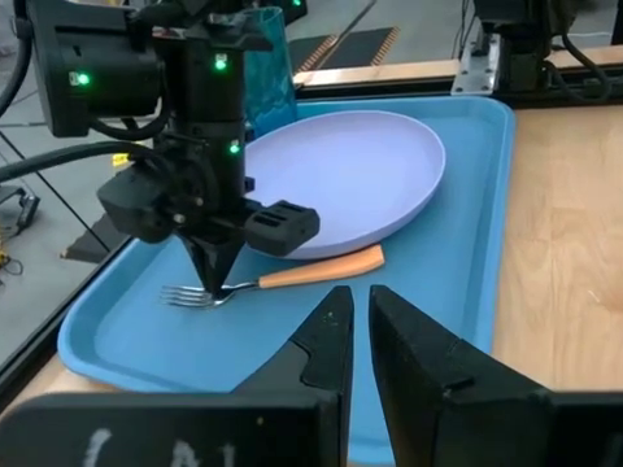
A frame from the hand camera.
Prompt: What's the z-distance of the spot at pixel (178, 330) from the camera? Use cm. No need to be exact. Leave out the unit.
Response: 37

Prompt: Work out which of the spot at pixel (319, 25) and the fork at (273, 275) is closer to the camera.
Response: fork at (273, 275)

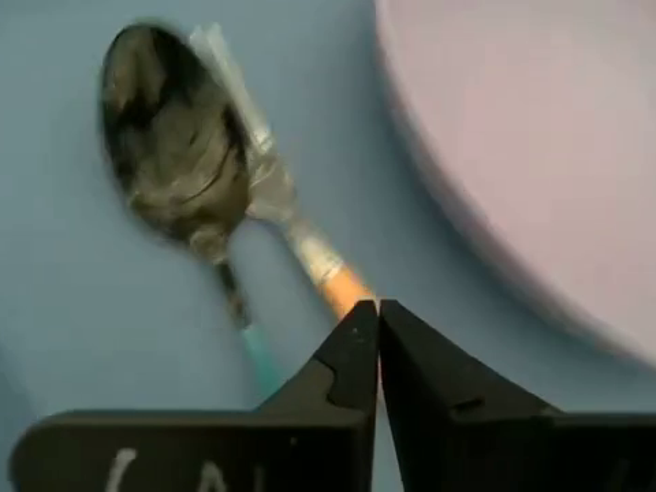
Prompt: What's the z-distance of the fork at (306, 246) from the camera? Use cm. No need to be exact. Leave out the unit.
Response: 14

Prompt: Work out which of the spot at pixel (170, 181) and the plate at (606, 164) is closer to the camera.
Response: spot at pixel (170, 181)

